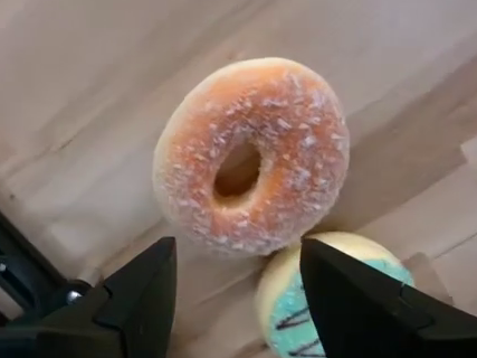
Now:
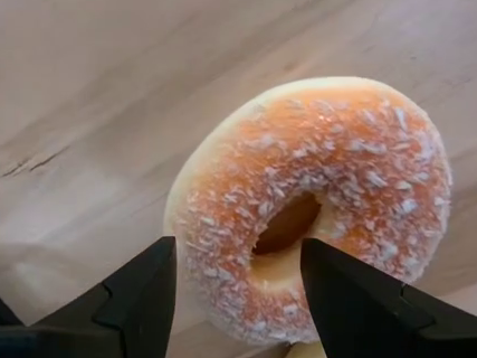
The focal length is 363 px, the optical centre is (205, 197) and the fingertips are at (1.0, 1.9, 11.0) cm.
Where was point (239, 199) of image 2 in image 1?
[196, 148]
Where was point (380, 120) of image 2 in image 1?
[281, 83]
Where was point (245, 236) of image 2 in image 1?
[203, 174]
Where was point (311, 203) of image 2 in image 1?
[257, 153]
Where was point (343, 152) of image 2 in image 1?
[258, 108]
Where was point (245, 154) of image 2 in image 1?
[196, 117]
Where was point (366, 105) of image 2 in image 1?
[273, 75]
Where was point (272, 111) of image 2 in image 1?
[212, 86]
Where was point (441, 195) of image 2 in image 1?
[336, 132]
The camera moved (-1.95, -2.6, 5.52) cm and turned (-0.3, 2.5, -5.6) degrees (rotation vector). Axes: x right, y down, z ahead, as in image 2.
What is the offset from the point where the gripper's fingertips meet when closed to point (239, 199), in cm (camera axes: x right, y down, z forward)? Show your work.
Same point in image 1: (196, 148)
Lens distortion: small
Corrected for the turn = (196, 148) rotated by (0.3, -2.5, 5.6) degrees = (185, 145)
Parallax in x = 185 - 239 = -54 px
Pixels from centre = 185 - 205 = -20 px
Depth = (focal length · move right - pixels from centre · move ahead) / parallax = (363 · (-1.95) - (-20) · 5.52) / (-54) = (-707.85 - (-110.4)) / (-54) = -597.45 / (-54) = 11.1 cm
Right of the camera = (x - centre x) · depth / focal length = (239 - 205) · 11.1 / 363 = 1.0 cm
Down from the camera = (y - centre y) · depth / focal length = (199 - 197) · 11.1 / 363 = 0.1 cm
From the fingertips = (right, down, depth) - fingertips = (1.0, 0.1, 11.1) - (1.0, 1.9, 11.0) = (0.0, -1.8, 0.1) cm
Between the fingers? maybe
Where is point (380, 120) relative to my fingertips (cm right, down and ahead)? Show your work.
Same point in image 1: (281, 83)
Lens distortion: small
Corrected for the turn = (281, 83) rotated by (0.3, -2.5, 5.6) degrees = (275, 89)
Parallax in x = 275 - 380 = -105 px
Pixels from centre = 275 - 205 = 70 px
Depth = (focal length · move right - pixels from centre · move ahead) / parallax = (363 · (-1.95) - 70 · 5.52) / (-105) = (-707.85 - 386.4) / (-105) = -1094.25 / (-105) = 10.4 cm
Right of the camera = (x - centre x) · depth / focal length = (380 - 205) · 10.4 / 363 = 5.0 cm
Down from the camera = (y - centre y) · depth / focal length = (120 - 197) · 10.4 / 363 = -2.2 cm
From the fingertips = (right, down, depth) - fingertips = (5.0, -2.2, 10.4) - (1.0, 1.9, 11.0) = (4.0, -4.1, -0.6) cm
Between the fingers? no
